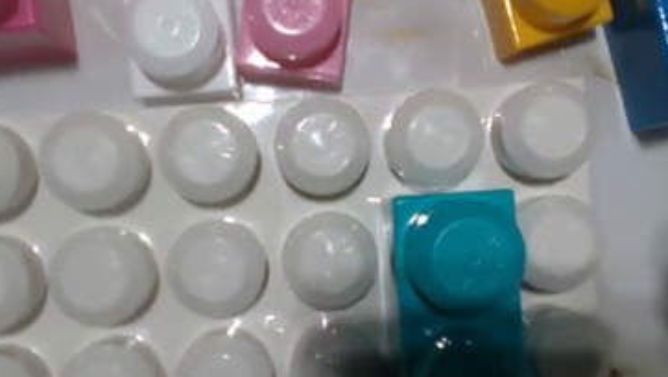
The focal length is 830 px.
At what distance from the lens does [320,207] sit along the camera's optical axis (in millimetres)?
240

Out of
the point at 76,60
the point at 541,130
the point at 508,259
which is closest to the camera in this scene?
the point at 508,259

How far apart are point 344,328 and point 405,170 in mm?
48

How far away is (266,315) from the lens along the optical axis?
24.0cm

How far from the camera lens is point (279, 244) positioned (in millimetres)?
240

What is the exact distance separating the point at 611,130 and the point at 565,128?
0.171 ft

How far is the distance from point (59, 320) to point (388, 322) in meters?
0.093

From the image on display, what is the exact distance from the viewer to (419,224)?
0.646 ft

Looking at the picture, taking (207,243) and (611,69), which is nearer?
(207,243)

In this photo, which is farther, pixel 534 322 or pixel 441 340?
pixel 534 322

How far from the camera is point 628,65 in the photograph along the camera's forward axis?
0.857 ft

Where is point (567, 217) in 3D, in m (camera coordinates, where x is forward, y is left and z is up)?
(0.231, -0.064, -0.008)

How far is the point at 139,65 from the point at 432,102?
0.271ft

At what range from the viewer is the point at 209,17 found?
0.235m

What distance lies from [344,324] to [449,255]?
0.056 m

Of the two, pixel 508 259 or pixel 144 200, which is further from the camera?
pixel 144 200

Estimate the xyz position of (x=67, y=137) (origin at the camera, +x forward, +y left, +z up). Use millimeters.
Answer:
(224, 71, 13)

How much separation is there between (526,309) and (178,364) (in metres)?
0.100

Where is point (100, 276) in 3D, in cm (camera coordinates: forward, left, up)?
(22.7, 6.4, -2.4)

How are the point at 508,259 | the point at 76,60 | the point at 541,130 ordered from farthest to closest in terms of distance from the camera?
the point at 76,60 > the point at 541,130 > the point at 508,259

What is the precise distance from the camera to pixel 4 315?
229 millimetres

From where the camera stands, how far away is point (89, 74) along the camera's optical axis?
0.867 feet

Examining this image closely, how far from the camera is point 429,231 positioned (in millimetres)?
194
